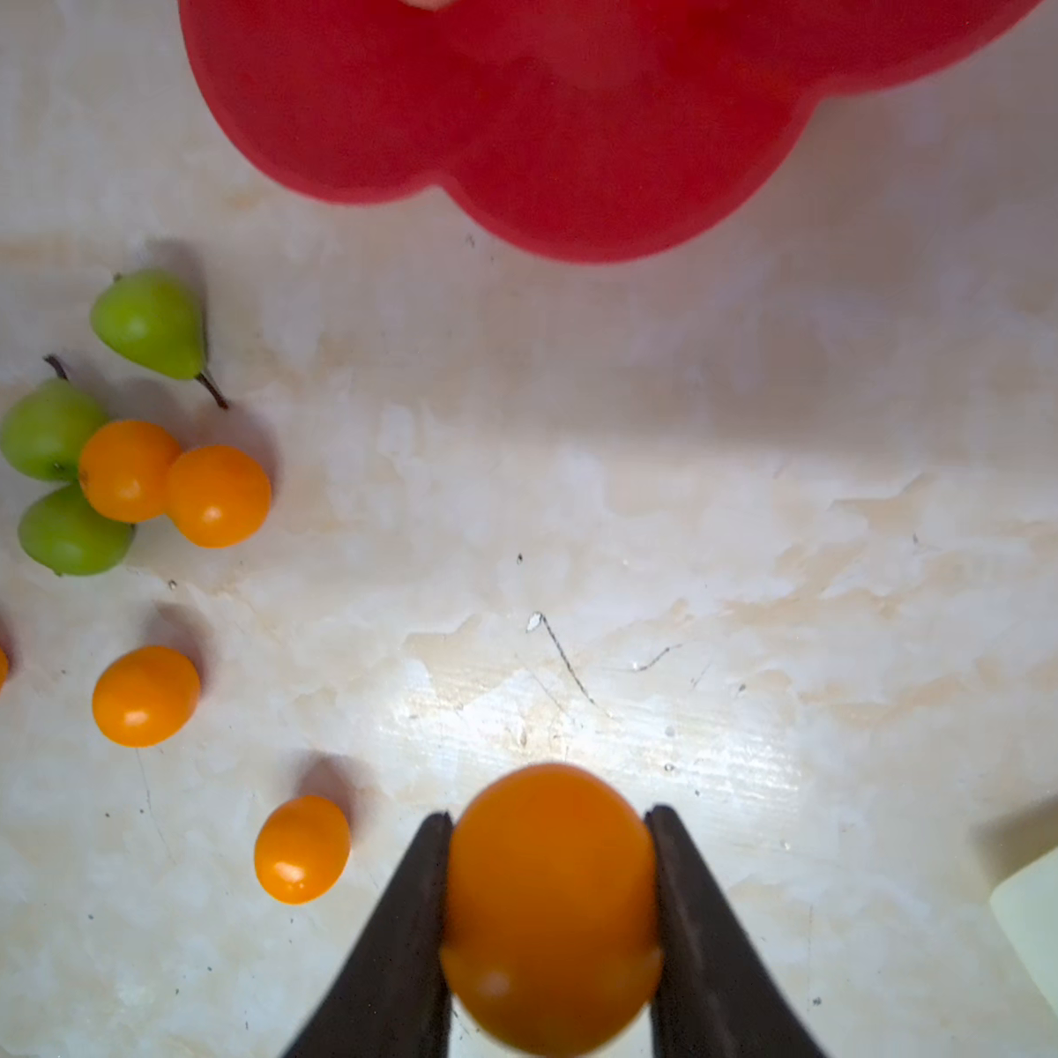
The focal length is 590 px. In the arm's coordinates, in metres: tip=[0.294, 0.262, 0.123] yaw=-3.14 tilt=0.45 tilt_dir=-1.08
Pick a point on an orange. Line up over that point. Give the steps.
Orange: at (548, 915)
Going straight down, the gripper lands at: (546, 842)
Error right in the image ≈ 0.005 m
Error up in the image ≈ 0.003 m
Image right, in the arm's axes = (cos(yaw), sin(yaw)) = (cos(-3.14), sin(-3.14)) = (-1.000, -0.002)
Image up, in the arm's axes = (-sin(yaw), cos(yaw)) = (0.002, -1.000)
Move = error right · image right + error up · image up = 0.005 · (-1.000, -0.002) + 0.003 · (0.002, -1.000) = (-0.005, -0.003) m
New position = tip + move = (0.294, 0.262) + (-0.005, -0.003) = (0.289, 0.259) m
Distance to move = √((-0.005)² + (-0.003)²) = 0.006 m
Already lined up (within 0.02 m)? 0.006 < 0.02, so yes
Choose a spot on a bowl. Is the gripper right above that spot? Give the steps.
Bowl: at (553, 166)
Going straight down, the gripper lands at: (546, 842)
Error right in the image ≈ -0.013 m
Error up in the image ≈ 0.127 m
Image right, in the arm's axes = (cos(yaw), sin(yaw)) = (cos(-3.14), sin(-3.14)) = (-1.000, -0.002)
Image up, in the arm's axes = (-sin(yaw), cos(yaw)) = (0.002, -1.000)
Move = error right · image right + error up · image up = -0.013 · (-1.000, -0.002) + 0.127 · (0.002, -1.000) = (0.013, -0.127) m
New position = tip + move = (0.294, 0.262) + (0.013, -0.127) = (0.307, 0.135) m
Distance to move = √(0.013² + (-0.127)²) = 0.128 m
Lined up (within 0.02 m)? 0.128 ≥ 0.02, so no
